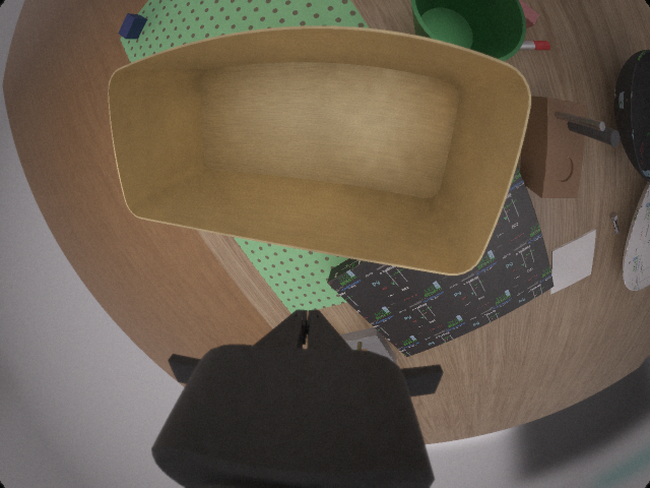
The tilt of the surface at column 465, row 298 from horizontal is 0 degrees.
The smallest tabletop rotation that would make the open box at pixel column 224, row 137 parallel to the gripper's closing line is 4 degrees.
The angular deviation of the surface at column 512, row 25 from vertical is 10 degrees.
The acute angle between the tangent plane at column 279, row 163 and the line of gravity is 90 degrees.
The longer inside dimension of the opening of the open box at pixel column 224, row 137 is 278 millimeters.
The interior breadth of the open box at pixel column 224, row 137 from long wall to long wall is 126 millimeters.
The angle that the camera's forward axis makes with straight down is 34 degrees.
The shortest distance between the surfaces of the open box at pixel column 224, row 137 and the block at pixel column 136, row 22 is 148 millimeters.
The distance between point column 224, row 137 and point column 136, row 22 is 228 millimeters.
